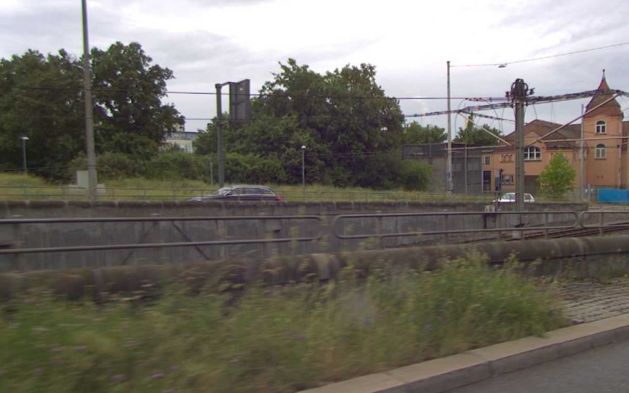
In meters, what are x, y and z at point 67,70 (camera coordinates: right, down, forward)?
(-21.05, -10.33, 43.03)

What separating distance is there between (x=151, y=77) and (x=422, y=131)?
45458mm

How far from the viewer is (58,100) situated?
4320 cm

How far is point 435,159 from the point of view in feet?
209

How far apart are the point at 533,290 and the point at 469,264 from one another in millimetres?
749

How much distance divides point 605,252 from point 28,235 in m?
15.7

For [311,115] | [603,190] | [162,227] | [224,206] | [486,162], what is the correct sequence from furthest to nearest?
[486,162]
[603,190]
[311,115]
[224,206]
[162,227]

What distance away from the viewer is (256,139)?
171 ft

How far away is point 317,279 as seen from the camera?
4963 mm

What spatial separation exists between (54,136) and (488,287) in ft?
151

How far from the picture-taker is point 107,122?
44.5 m

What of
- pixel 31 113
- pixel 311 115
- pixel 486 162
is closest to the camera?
pixel 31 113

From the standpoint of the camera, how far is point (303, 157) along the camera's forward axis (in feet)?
175

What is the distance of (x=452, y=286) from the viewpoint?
16.8 ft

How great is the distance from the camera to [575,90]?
55.6 feet

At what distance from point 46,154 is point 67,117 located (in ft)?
15.4

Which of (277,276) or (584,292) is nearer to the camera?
(277,276)

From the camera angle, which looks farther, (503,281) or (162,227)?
(162,227)

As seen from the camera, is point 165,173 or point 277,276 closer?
point 277,276

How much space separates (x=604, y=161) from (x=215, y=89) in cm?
7136

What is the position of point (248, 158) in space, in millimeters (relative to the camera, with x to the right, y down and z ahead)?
(-6268, -3520, 48548)

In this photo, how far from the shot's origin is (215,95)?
31.0 metres

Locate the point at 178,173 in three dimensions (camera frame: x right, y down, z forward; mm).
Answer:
(-11375, -1863, 42530)
